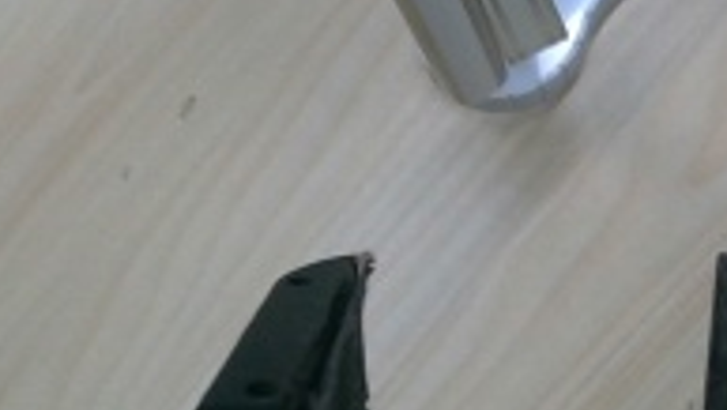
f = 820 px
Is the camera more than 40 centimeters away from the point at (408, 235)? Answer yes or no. no
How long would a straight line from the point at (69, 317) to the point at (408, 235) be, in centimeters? 12.7 centimeters
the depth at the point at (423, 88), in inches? 11.2 inches
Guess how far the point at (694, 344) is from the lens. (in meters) 0.248 meters
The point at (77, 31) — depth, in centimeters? 32.3 centimeters
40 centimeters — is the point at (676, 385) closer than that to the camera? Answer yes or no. yes
